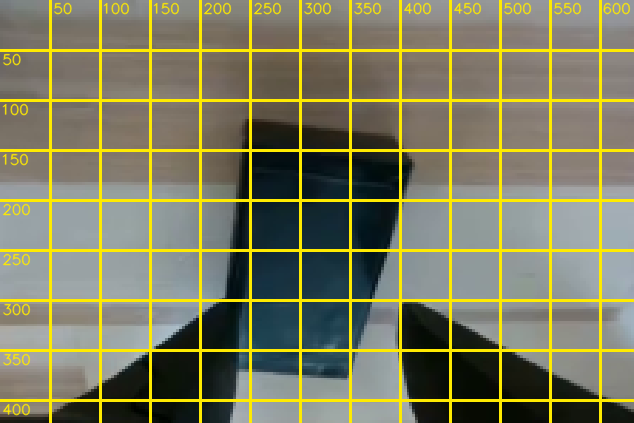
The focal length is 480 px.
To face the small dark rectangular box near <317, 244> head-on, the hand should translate 1 mm left and 18 mm up.
